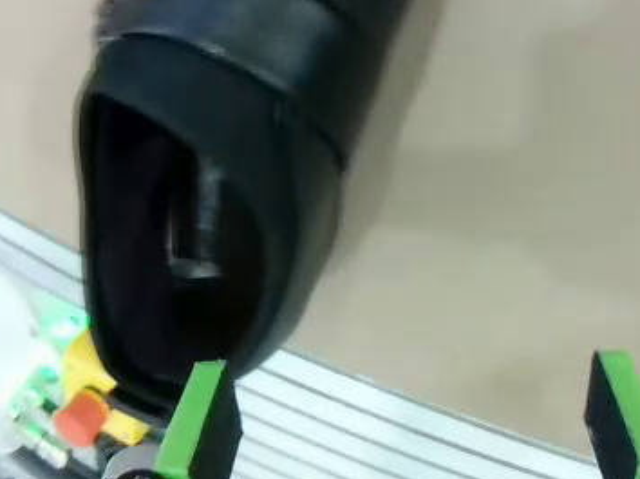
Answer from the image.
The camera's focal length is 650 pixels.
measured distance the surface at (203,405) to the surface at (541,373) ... 0.177 m
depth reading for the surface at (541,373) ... 0.258 m
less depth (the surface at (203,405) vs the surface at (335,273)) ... The surface at (203,405)
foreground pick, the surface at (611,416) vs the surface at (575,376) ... The surface at (611,416)
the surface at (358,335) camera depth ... 0.281 m
